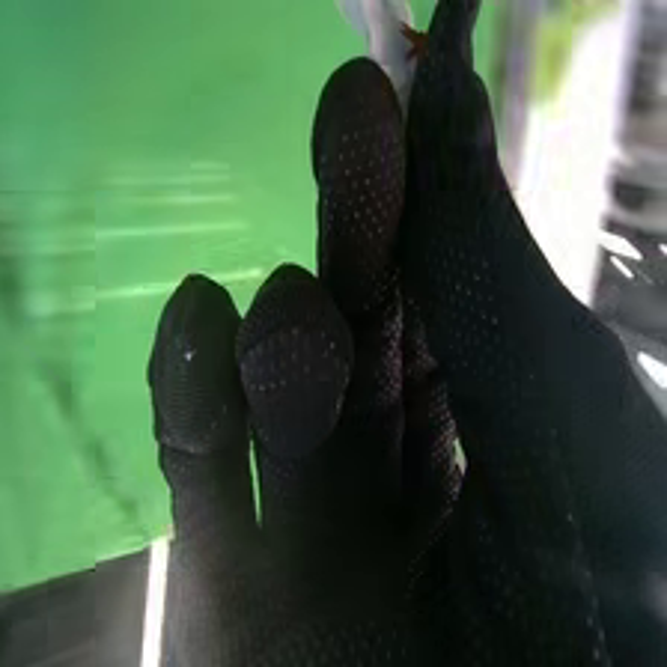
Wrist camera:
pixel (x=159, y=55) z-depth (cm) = 92.8
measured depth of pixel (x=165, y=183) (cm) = 101.0
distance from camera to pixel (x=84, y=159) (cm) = 92.2
